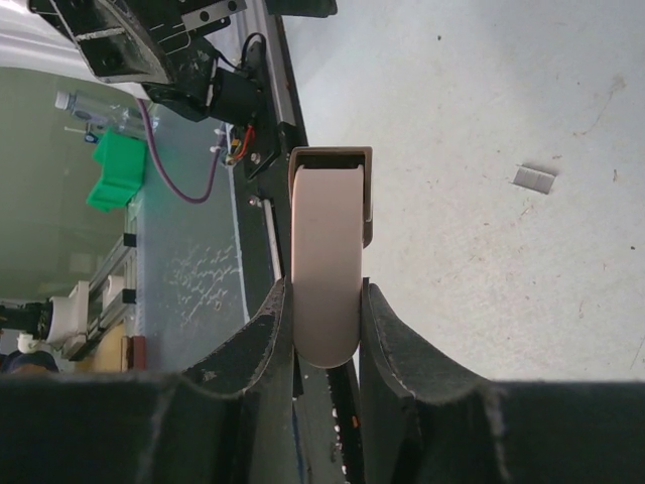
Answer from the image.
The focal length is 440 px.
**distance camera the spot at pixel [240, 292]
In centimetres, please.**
54.4 cm.

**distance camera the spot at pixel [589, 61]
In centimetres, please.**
26.8 cm.

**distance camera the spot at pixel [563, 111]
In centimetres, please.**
27.6 cm.

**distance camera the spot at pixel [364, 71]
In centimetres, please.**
43.4 cm.

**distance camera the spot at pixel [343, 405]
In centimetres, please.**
39.0 cm.

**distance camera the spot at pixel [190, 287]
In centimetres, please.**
65.8 cm.

